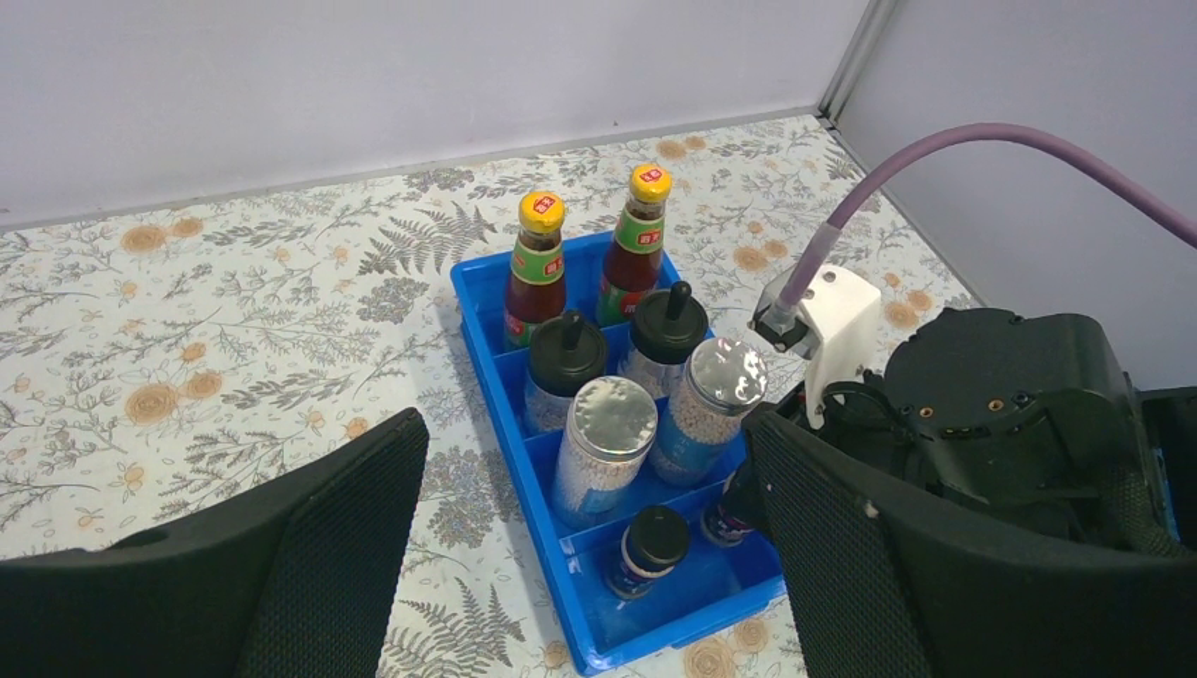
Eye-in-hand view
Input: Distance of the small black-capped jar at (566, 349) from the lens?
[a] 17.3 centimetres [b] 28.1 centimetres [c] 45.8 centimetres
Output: [c] 45.8 centimetres
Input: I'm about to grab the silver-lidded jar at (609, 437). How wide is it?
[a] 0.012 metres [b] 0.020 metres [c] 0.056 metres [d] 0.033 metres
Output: [c] 0.056 metres
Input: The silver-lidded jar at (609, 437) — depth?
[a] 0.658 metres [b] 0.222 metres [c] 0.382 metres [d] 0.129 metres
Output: [c] 0.382 metres
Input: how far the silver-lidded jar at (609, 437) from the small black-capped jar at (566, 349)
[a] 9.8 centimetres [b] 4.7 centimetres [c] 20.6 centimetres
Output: [a] 9.8 centimetres
